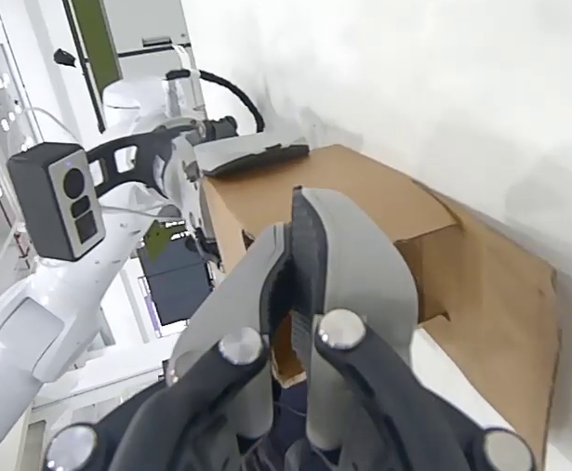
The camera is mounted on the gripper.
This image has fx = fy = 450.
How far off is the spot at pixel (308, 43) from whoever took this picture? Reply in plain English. The distance between the lens and the spot at pixel (308, 43) is 10.1 in.
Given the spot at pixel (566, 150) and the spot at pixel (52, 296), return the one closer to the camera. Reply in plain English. The spot at pixel (566, 150) and the spot at pixel (52, 296) differ in depth, and the closer of them is the spot at pixel (566, 150).
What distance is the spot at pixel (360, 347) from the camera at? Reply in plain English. From the viewpoint of this photo, the spot at pixel (360, 347) is 3.2 in away.
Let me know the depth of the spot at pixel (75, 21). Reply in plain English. From the viewpoint of this photo, the spot at pixel (75, 21) is 35.3 in away.
